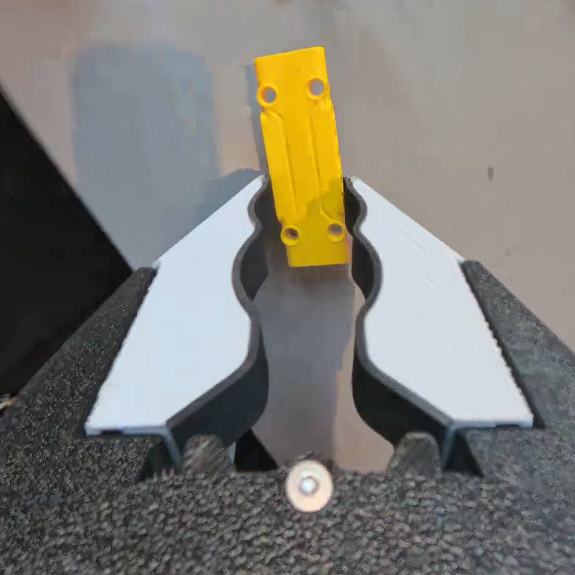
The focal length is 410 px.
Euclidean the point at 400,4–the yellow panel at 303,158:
3.1 inches
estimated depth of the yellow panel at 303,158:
5.2 inches
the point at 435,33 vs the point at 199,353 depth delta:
2.7 inches
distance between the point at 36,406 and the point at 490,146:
6.8 inches
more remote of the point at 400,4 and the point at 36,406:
the point at 400,4
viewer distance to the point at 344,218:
5.4 inches
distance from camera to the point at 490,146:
6.4 inches
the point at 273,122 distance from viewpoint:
5.1 inches
